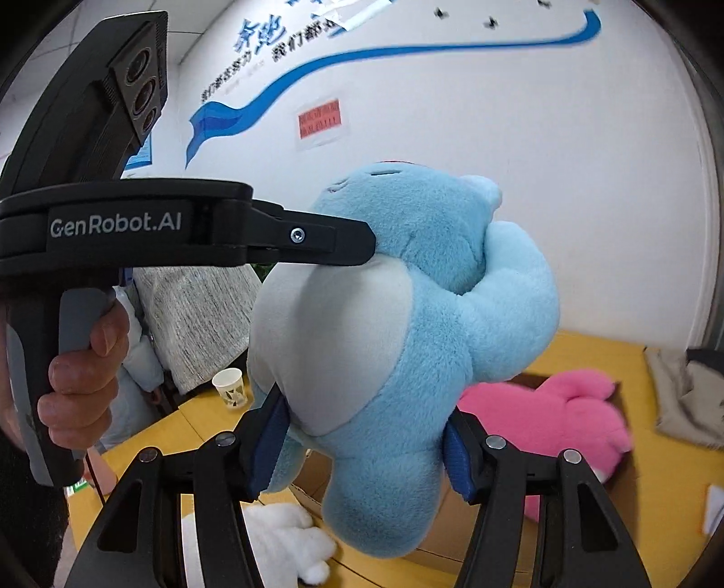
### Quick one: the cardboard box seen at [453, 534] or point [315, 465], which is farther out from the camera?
point [315, 465]

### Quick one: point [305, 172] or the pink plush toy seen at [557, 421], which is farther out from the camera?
point [305, 172]

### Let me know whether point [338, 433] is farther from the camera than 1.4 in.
yes

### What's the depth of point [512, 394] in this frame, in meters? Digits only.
0.326

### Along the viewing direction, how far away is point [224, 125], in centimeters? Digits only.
123.6

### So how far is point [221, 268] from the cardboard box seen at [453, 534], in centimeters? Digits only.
66.7

